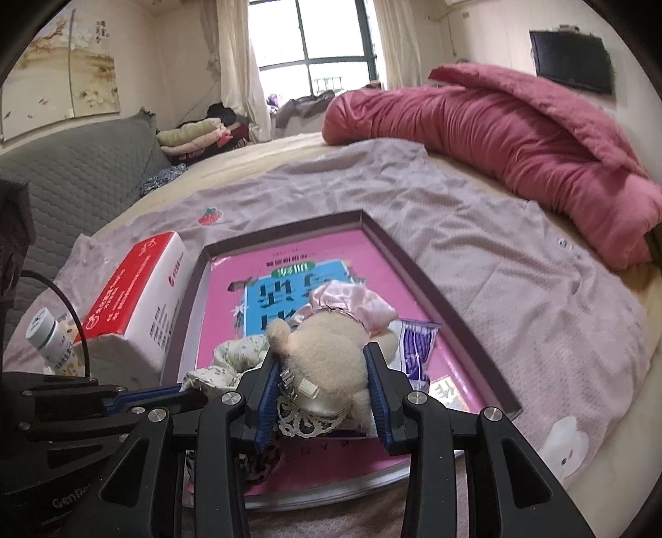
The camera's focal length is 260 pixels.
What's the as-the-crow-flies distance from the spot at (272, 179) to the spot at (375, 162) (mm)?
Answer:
272 mm.
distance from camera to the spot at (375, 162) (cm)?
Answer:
59.2 cm.
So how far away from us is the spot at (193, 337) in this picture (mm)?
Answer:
223 mm.
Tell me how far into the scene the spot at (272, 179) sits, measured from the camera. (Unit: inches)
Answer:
24.3 in.
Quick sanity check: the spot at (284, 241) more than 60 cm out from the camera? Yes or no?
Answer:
No.
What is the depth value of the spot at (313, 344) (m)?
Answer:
0.104 m.
